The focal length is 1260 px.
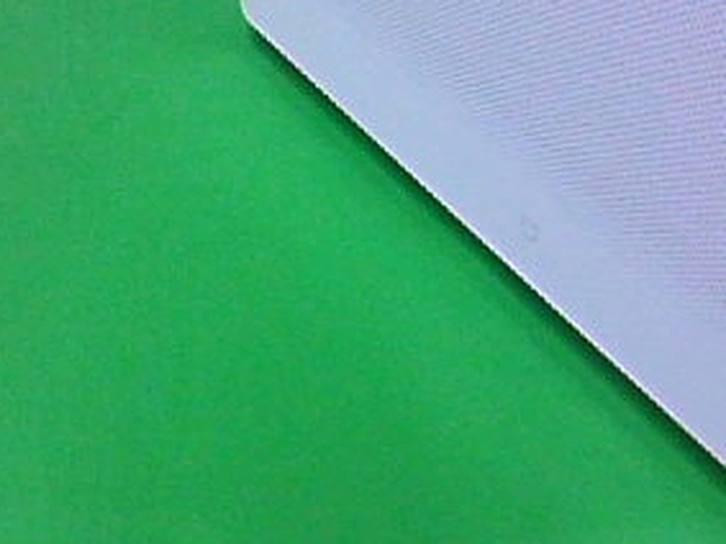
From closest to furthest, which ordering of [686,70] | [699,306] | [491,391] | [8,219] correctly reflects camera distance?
1. [686,70]
2. [699,306]
3. [491,391]
4. [8,219]

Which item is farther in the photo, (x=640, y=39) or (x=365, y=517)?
(x=365, y=517)

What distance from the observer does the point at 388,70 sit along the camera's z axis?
0.457 meters

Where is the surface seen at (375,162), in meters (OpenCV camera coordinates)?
(0.005, -0.042, 0.490)

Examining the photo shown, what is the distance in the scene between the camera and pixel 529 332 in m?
0.441

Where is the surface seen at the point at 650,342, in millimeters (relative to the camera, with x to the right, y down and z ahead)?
(89, 22, 407)

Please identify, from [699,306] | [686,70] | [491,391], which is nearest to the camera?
[686,70]

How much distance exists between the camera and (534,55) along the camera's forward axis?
386 millimetres

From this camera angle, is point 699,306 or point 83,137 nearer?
point 699,306

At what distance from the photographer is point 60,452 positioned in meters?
0.406

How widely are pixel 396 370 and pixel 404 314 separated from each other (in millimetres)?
24

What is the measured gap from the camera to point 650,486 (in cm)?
40.6

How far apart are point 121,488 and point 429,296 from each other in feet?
0.417

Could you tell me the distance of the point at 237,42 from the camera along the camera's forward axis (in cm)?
53.3

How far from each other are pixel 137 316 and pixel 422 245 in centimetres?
10.7

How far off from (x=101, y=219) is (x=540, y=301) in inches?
6.44

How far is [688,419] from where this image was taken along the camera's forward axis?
1.344 feet

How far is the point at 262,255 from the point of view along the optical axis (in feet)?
1.509

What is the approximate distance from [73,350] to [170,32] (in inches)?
6.61

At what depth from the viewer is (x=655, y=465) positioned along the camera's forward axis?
410mm

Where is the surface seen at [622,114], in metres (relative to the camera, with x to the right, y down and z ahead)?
(0.074, -0.045, 0.367)

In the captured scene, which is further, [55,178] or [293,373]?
[55,178]
